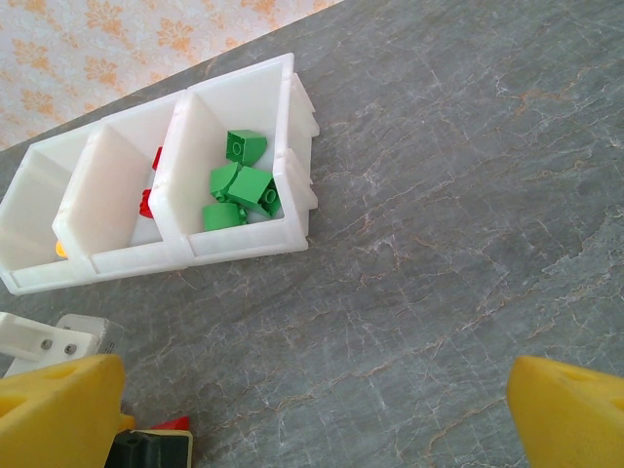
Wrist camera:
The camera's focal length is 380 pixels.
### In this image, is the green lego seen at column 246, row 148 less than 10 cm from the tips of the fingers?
no

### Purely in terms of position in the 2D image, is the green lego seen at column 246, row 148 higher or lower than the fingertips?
higher

